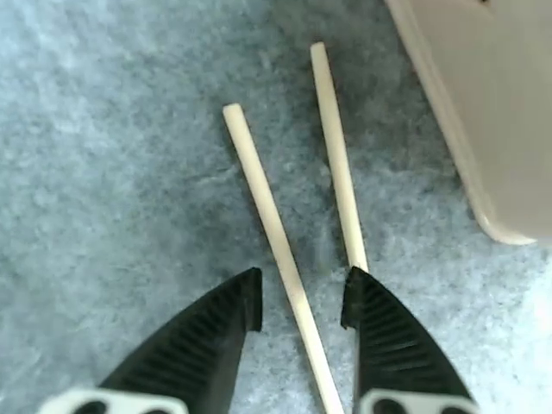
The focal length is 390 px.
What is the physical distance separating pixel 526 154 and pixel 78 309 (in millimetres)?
138

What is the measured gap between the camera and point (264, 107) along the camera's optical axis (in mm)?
123

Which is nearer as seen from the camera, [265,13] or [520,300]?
[265,13]

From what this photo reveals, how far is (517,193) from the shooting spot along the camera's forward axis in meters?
0.119

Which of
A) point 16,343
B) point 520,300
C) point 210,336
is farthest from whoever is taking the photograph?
point 520,300

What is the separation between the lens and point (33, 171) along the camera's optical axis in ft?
0.374

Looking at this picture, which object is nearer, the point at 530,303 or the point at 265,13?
the point at 265,13

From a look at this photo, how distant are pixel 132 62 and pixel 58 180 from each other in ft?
0.135

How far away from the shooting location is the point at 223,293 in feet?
0.357

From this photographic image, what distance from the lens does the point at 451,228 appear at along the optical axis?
5.45 inches

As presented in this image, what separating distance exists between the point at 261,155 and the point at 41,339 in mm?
88

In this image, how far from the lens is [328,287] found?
13.3 cm

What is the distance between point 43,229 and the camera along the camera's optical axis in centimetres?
11.6

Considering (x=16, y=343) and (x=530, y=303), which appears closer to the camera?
(x=16, y=343)

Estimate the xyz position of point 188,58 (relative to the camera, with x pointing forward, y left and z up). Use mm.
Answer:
(118, 30, 45)

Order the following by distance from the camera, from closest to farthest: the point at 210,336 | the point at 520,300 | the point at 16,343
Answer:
the point at 210,336 → the point at 16,343 → the point at 520,300

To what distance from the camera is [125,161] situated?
11.8 centimetres

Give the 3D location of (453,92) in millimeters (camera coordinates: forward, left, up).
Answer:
(122, -52, 36)

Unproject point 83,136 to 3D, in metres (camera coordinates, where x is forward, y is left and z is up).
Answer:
(0.115, 0.060, 0.021)

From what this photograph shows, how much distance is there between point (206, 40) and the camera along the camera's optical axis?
118mm

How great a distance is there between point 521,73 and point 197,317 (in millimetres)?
100

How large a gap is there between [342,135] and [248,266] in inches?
2.06

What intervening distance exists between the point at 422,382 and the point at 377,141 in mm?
77
